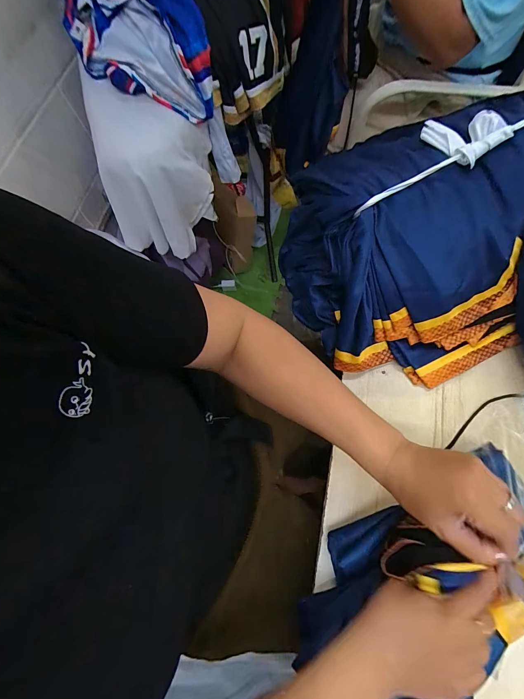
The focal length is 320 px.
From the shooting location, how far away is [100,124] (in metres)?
0.67

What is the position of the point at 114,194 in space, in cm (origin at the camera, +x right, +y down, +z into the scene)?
(-34.1, -36.4, 77.5)

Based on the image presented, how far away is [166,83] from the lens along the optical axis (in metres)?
0.61

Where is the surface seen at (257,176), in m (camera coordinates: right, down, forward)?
(-0.009, -0.667, 1.228)

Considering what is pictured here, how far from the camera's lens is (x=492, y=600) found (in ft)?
0.90

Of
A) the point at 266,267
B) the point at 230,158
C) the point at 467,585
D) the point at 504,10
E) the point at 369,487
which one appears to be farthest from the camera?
the point at 266,267

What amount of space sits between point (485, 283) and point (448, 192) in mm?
124

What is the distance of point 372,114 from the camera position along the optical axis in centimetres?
72.8

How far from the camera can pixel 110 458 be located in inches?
14.04

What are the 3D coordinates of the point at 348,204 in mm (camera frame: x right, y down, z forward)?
(108, -176, 380)

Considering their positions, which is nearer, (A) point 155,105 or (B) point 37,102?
(A) point 155,105

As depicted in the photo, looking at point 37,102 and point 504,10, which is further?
point 37,102

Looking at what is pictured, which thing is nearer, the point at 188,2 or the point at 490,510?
the point at 490,510

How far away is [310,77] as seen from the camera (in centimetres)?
74.0

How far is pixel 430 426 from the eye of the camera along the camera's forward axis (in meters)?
0.42

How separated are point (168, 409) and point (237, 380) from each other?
84mm

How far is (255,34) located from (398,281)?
0.63 m

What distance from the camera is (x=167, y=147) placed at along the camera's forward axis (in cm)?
65.6

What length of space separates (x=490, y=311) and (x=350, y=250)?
214 mm

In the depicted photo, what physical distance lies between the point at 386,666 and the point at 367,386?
0.960 feet

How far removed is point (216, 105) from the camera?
666 mm

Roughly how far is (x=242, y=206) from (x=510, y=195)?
812 mm

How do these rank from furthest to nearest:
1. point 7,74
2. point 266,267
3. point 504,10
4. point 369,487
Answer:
point 266,267 → point 7,74 → point 504,10 → point 369,487
